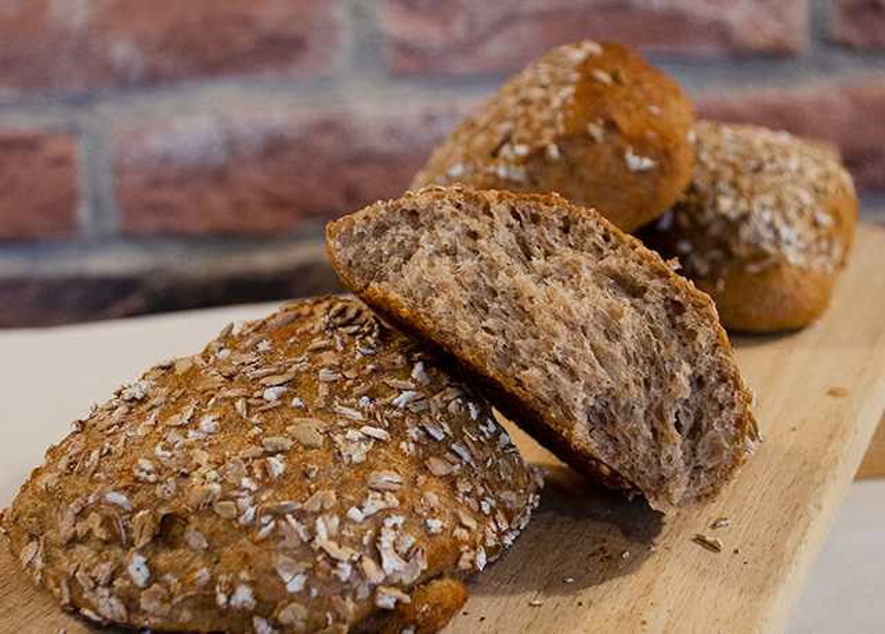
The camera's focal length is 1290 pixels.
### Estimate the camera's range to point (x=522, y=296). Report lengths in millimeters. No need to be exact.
385

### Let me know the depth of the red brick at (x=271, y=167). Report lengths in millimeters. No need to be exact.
732

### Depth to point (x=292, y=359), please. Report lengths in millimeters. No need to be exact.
404

